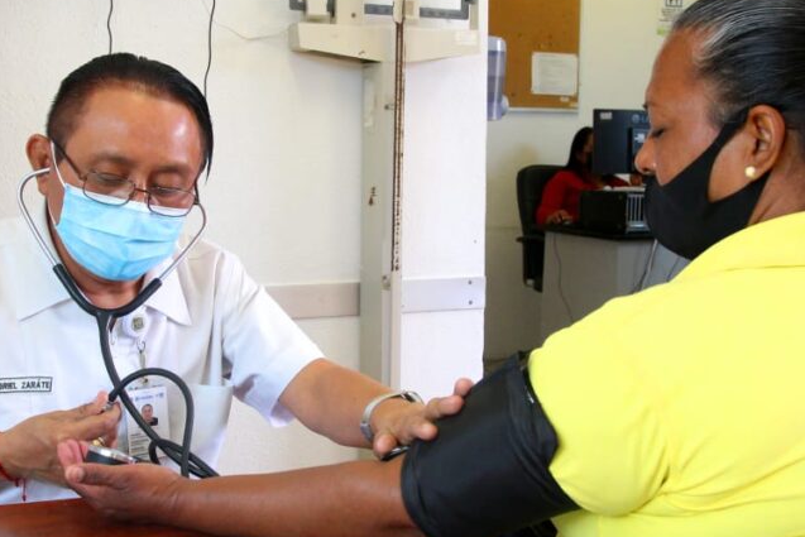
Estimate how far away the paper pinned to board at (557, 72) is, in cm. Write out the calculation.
Edges: (530, 74), (578, 74)
Real span ≈ 27.0 cm
Span in the image = 578 - 530 = 48 px
Focal length ≈ 980 px
Depth = focal length × real span / span in the image = 980 × 27.0 / 48 = 551.2 cm
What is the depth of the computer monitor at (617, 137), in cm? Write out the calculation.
Edges: (620, 109), (620, 175)
Real span ≈ 30.5 cm
Span in the image = 175 - 109 = 66 px
Depth = focal length × real span / span in the image = 980 × 30.5 / 66 = 452.9 cm
